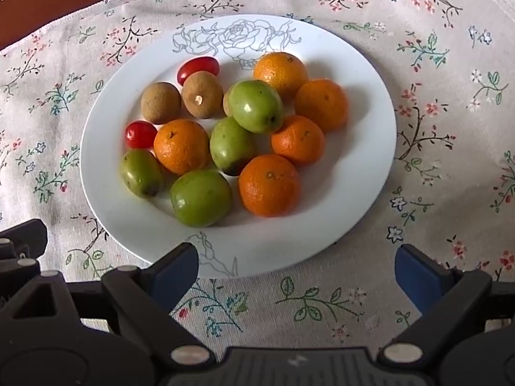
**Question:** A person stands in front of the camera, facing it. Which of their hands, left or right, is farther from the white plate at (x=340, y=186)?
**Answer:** Right.

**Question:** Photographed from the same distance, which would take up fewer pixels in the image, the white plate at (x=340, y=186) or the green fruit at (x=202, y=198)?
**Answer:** The green fruit.

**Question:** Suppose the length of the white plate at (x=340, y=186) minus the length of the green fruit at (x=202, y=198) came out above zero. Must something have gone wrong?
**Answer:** No.

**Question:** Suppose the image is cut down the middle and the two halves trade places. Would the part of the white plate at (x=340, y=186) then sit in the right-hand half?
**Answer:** No.

